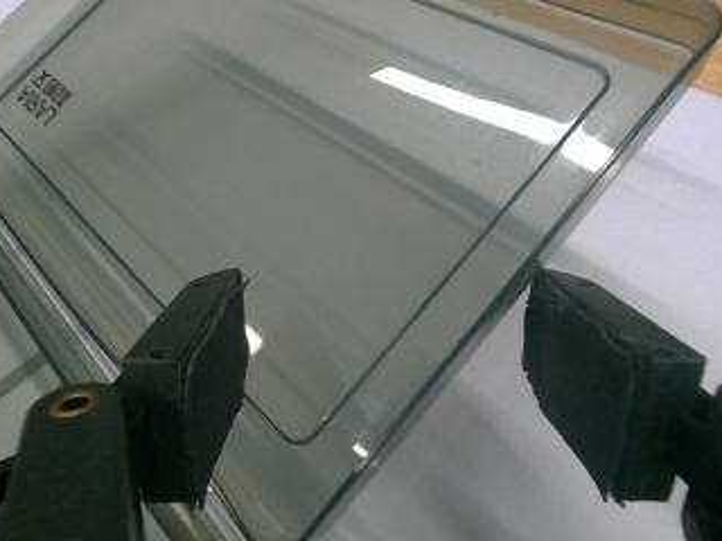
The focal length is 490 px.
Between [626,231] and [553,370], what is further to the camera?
[626,231]

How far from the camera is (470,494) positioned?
0.115m

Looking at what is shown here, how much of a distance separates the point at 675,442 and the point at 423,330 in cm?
7.5

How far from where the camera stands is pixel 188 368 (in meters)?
0.066

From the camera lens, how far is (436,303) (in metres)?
0.142

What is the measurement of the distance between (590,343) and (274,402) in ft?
0.271

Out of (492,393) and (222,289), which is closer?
(222,289)

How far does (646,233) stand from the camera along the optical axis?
150 mm

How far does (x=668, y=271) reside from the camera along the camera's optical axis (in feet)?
0.468

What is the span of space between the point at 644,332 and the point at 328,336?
8.5cm

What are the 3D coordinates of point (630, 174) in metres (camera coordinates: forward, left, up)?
(0.163, -0.088, 0.031)

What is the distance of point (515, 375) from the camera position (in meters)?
0.130

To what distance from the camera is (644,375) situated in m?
0.066

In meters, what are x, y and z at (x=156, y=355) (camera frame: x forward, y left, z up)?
(0.067, 0.029, -0.012)

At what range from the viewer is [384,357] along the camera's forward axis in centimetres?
13.5

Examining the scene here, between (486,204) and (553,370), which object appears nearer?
(553,370)
